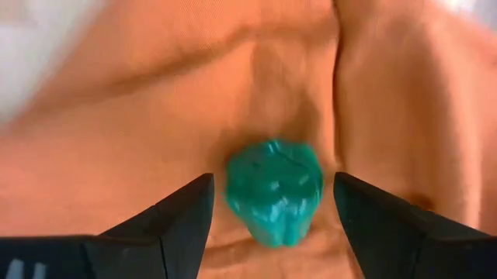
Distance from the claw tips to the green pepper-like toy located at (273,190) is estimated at 0.004 m.
